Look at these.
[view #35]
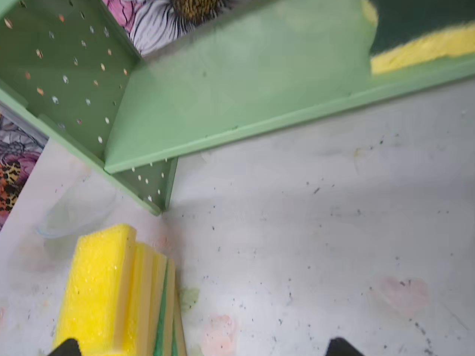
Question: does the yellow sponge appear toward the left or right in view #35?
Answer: Left

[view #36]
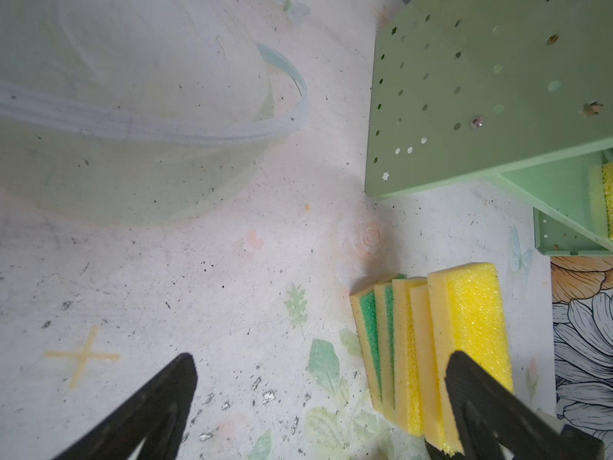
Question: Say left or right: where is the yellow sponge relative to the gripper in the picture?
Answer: Right

